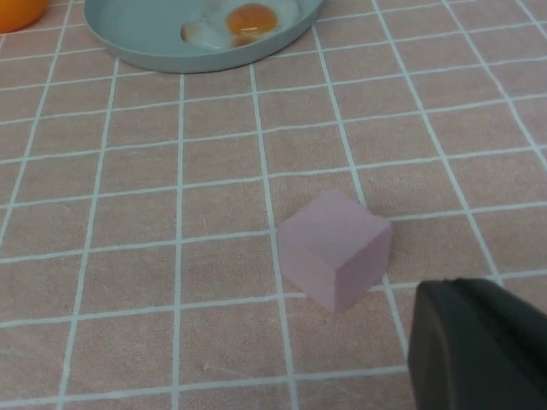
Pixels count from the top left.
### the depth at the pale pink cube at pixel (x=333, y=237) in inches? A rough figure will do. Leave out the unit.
10

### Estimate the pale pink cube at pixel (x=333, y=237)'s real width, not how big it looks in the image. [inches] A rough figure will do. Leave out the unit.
2

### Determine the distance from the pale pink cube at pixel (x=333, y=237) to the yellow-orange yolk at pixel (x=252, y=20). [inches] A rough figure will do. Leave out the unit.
9

